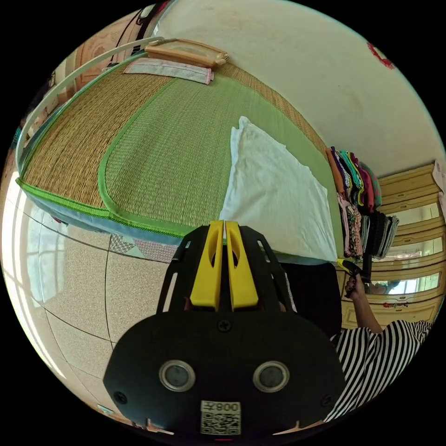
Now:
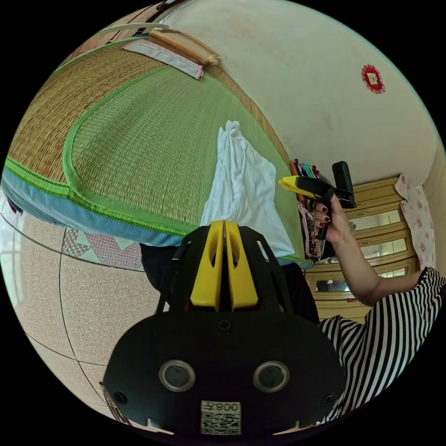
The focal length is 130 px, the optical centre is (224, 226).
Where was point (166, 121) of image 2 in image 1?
[181, 139]
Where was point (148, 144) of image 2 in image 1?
[167, 165]
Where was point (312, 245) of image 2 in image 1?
[352, 242]
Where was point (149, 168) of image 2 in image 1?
[170, 187]
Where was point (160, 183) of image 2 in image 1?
[180, 197]
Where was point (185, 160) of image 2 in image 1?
[201, 173]
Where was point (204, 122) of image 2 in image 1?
[219, 129]
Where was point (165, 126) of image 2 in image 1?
[180, 143]
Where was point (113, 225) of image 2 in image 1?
[146, 234]
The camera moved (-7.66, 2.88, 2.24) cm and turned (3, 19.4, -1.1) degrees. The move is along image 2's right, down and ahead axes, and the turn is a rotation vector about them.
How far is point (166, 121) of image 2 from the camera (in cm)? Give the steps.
Same point in image 1: (181, 139)
Lens distortion: too large to triangulate
Depth by eye ≈ 26.2 cm
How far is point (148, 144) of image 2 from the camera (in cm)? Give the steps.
Same point in image 1: (167, 165)
Lens distortion: too large to triangulate
Depth by eye ≈ 22.3 cm
